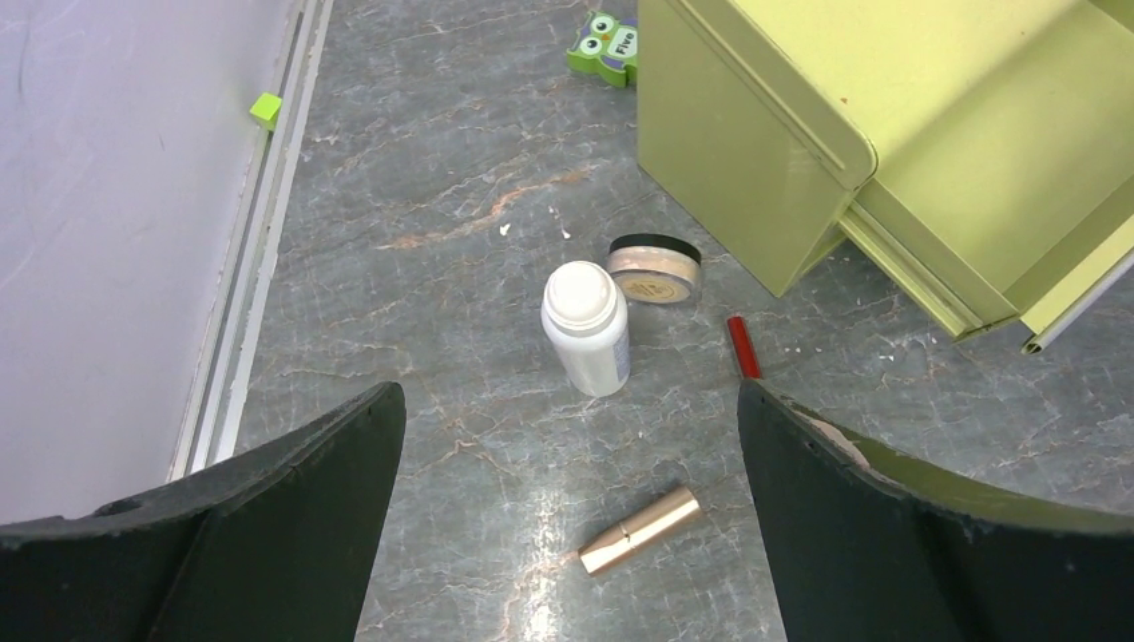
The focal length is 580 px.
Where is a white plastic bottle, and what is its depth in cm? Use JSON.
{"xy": [587, 328], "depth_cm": 26.6}
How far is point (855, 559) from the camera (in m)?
0.088
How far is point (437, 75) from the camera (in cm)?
49.4
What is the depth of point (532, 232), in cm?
44.0
